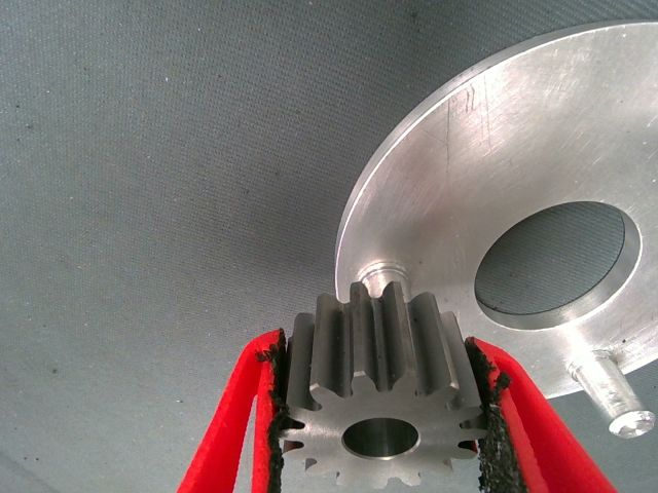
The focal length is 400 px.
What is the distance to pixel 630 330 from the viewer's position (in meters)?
0.13

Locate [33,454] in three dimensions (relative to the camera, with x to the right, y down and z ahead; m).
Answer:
(-0.133, 0.090, 0.174)

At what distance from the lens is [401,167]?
0.318 feet

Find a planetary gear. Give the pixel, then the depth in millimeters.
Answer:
(377,395), 73 millimeters

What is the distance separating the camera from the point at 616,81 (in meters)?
0.09

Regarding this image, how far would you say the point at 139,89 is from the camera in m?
0.09

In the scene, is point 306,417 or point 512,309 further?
point 512,309

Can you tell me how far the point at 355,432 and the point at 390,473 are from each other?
0.01m

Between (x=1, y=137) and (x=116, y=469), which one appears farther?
(x=116, y=469)

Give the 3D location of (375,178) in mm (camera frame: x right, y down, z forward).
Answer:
(10, -18, 98)

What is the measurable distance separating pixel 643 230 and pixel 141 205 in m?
0.14

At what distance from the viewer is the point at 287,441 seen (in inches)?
3.28

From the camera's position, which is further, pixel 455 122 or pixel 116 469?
pixel 116 469

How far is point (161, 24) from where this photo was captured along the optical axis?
8.3cm

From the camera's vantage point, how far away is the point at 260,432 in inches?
2.80

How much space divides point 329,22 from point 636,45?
2.56 inches

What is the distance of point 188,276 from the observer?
12.2cm

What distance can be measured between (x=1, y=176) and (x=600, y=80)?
14.6 centimetres
